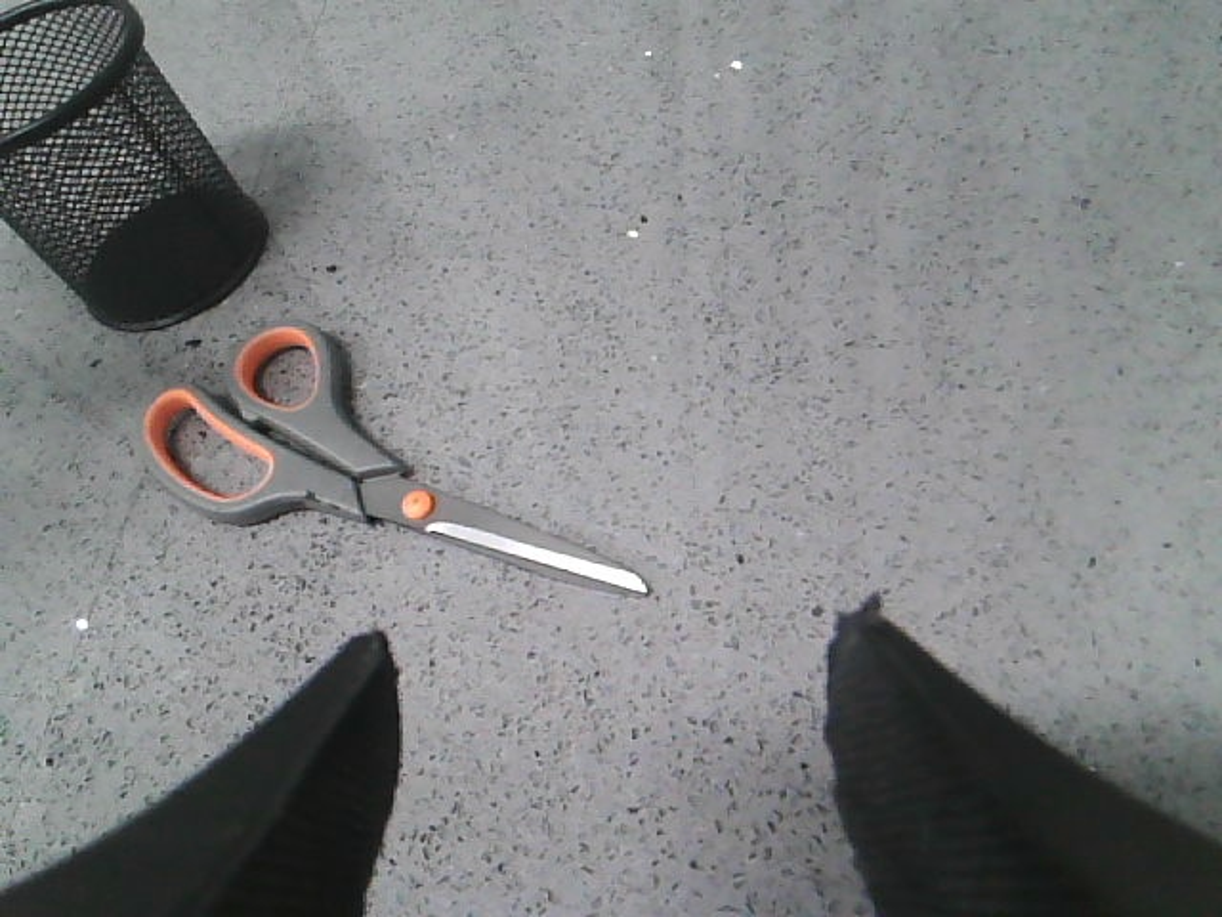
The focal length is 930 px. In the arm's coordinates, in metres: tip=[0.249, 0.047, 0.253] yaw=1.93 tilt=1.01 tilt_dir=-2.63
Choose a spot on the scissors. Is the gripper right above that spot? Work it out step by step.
Scissors: pixel (325, 467)
Spot straight below the gripper: (760, 896)
Offset right in the picture ≈ -0.127 m
Offset up in the picture ≈ 0.136 m
Picture right, in the arm's axes = (cos(yaw), sin(yaw)) = (cos(1.93), sin(1.93)) = (-0.352, 0.936)
Picture up, in the arm's axes = (-sin(yaw), cos(yaw)) = (-0.936, -0.352)
Move = offset right × picture right + offset up × picture up = -0.127 × (-0.352, 0.936) + 0.136 × (-0.936, -0.352) = (-0.083, -0.167) m
Goal = tip + move = (0.249, 0.047) + (-0.083, -0.167) = (0.166, -0.120) m
Length of the move = √((-0.083)² + (-0.167)²) = 0.186 m
Lined up (within 0.02 m)? 0.186 ≥ 0.02, so no
